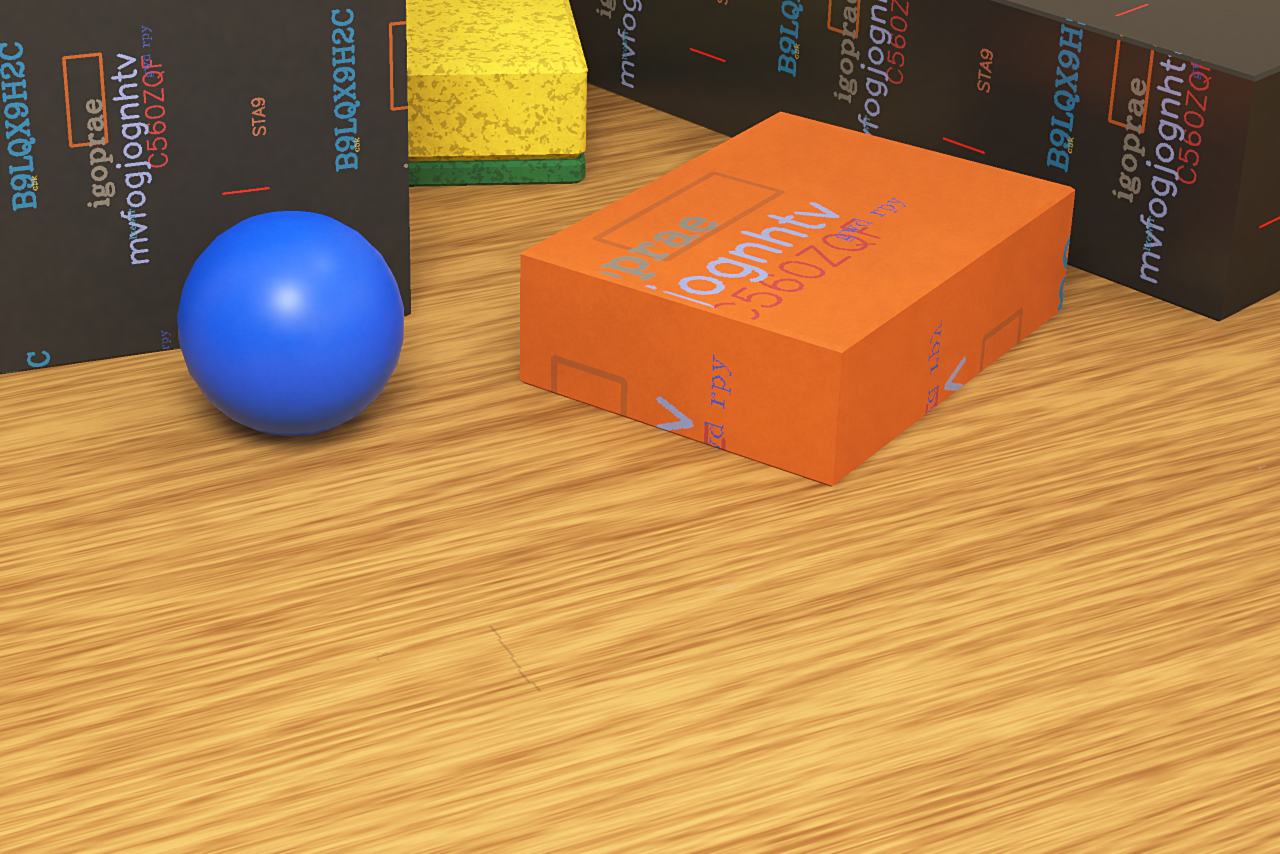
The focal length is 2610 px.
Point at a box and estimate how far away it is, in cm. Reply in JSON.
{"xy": [795, 292], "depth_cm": 49.8}
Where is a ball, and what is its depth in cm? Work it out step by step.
Pixel: (291, 323)
Endpoints: (178, 323), (403, 323)
Apparent size = 403 - 178 = 225 px
Actual size ≈ 4.2 cm
Depth = focal length × actual size / apparent size = 2610 × 4.2 / 225 = 48.7 cm
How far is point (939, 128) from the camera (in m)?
0.598
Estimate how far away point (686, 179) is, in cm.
54.6
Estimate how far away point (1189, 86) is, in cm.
54.5
